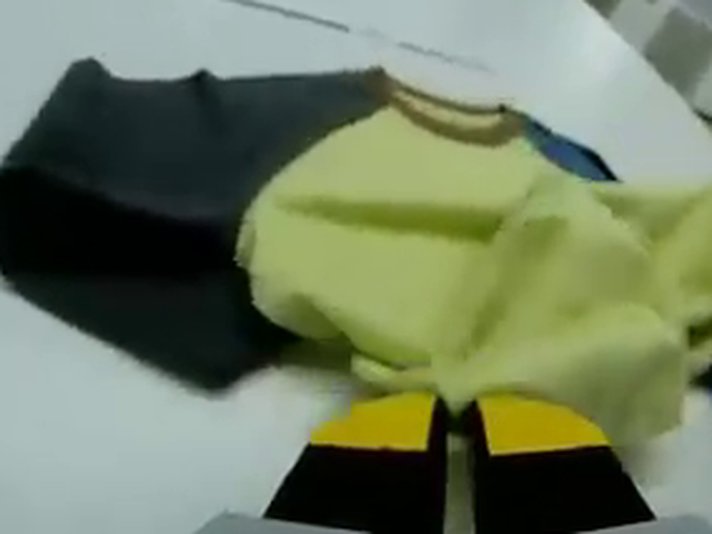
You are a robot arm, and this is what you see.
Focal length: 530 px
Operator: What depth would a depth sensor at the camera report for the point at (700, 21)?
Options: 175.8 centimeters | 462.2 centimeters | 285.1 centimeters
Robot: 285.1 centimeters
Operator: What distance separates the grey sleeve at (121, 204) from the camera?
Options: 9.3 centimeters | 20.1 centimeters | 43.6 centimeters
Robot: 20.1 centimeters
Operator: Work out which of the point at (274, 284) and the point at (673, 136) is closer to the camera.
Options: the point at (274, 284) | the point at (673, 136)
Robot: the point at (274, 284)
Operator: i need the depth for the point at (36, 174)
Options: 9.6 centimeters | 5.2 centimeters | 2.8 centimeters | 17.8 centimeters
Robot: 17.8 centimeters
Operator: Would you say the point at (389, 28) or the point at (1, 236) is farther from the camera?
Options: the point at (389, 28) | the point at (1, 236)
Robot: the point at (389, 28)
